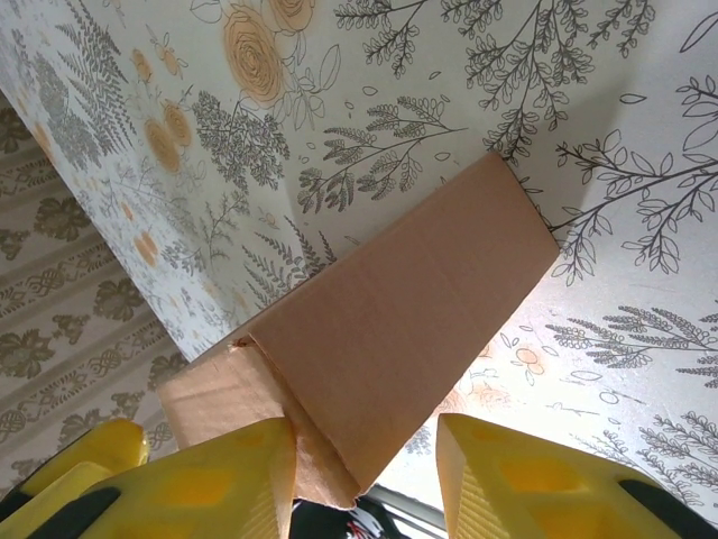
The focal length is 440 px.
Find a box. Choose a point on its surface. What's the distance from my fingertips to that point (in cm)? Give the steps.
Where the fingertips would meet: pixel (367, 436), depth ≈ 9.3 cm
Box: pixel (355, 356), depth ≈ 9.9 cm
Forward = object depth − fingertip depth = 9.9 − 9.3 = 0.6 cm
Right of the fingertips ≈ -0.3 cm
Down from the fingertips ≈ -1.6 cm
Distance = √(forward² + right² + down²) = √(0.6² + (-0.3)² + (-1.6)²) = 1.7 cm
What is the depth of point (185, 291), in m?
0.461
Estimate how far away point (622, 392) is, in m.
0.157
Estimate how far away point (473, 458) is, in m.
0.070
